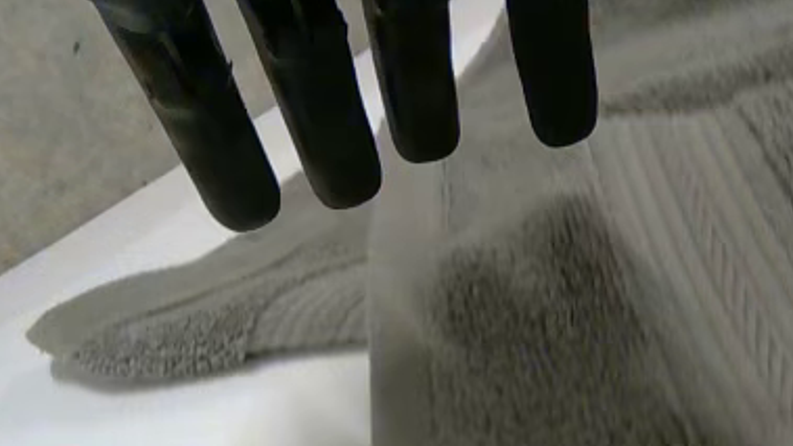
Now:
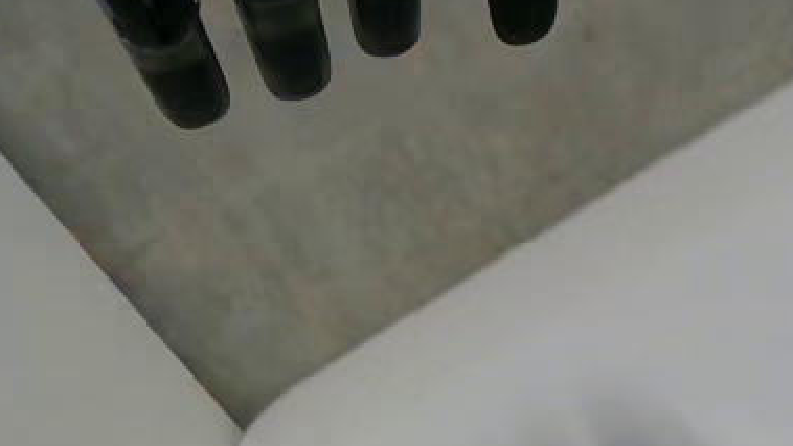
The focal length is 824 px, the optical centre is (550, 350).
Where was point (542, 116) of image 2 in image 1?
[39, 126]
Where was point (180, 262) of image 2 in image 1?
out of view
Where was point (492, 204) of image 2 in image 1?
out of view
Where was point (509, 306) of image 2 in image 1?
[0, 309]
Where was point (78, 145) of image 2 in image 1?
out of view
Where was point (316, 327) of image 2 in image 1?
out of view
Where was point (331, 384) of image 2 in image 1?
out of view
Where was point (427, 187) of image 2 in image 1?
out of view
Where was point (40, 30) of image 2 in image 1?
out of view
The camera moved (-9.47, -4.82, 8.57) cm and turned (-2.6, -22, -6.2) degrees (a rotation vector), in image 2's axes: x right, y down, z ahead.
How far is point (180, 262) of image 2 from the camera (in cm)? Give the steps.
Match in image 1: out of view, so can't triangulate
Estimated depth ~ 56.1 cm
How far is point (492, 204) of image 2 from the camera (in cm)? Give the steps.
Match in image 1: out of view, so can't triangulate
Estimated depth ~ 57.8 cm
